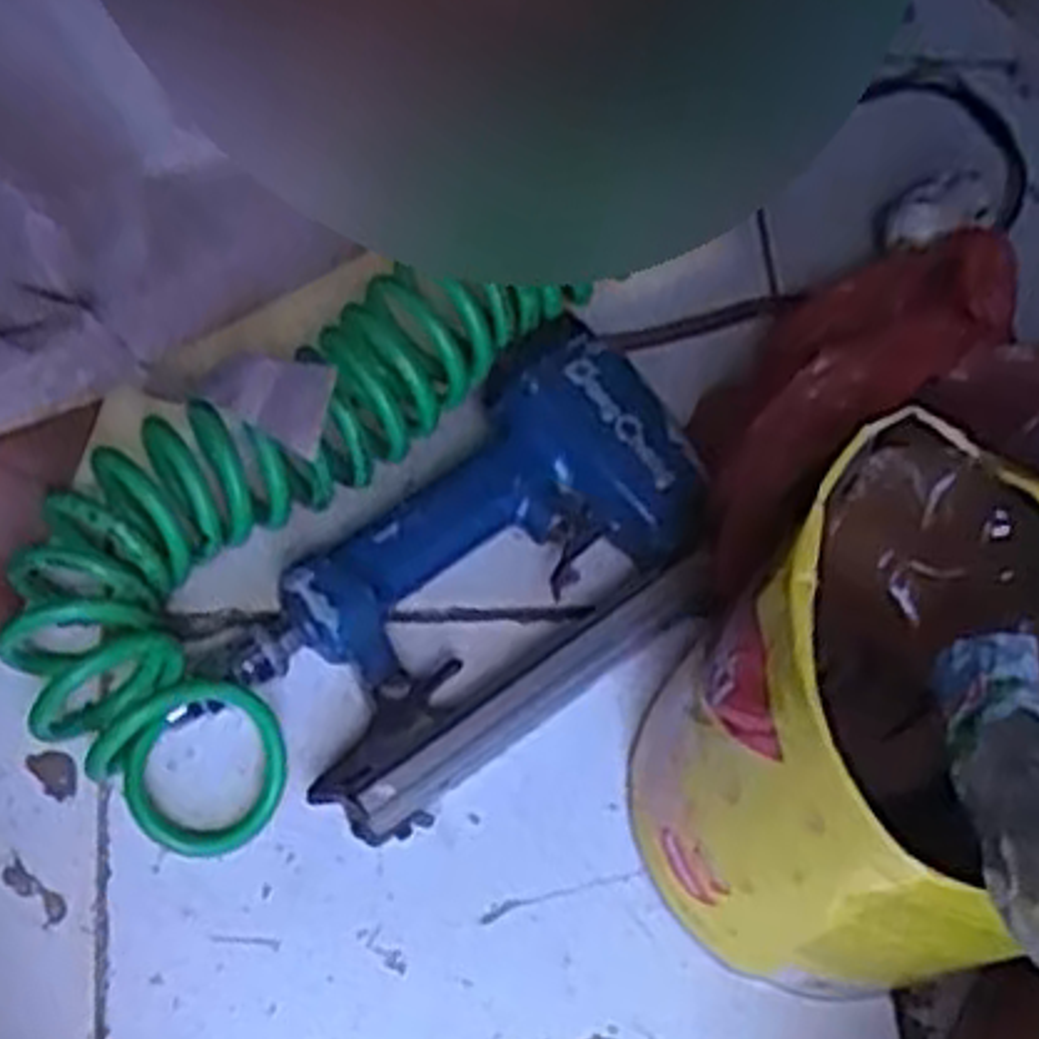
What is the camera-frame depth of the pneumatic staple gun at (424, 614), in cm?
57.7
